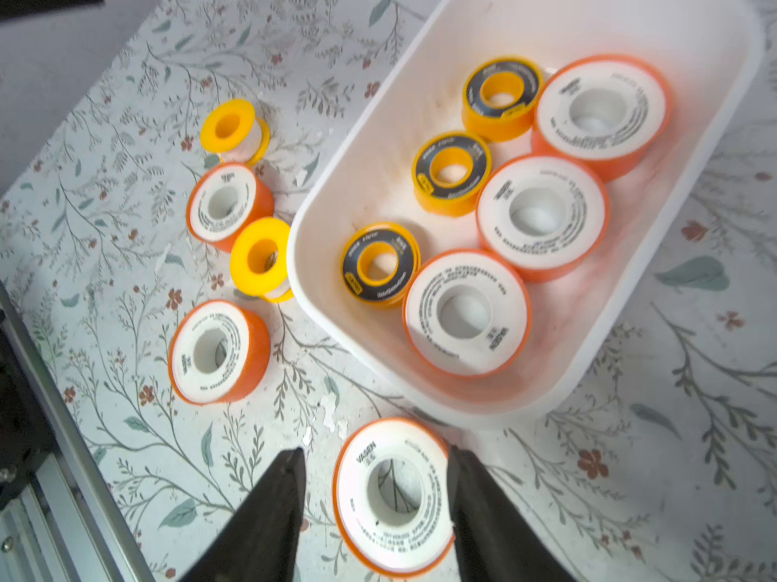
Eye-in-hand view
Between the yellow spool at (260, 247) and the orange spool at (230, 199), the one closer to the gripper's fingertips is the yellow spool.
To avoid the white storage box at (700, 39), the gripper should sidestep left.
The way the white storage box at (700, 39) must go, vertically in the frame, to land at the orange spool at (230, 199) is down.
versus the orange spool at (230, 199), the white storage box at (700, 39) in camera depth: closer
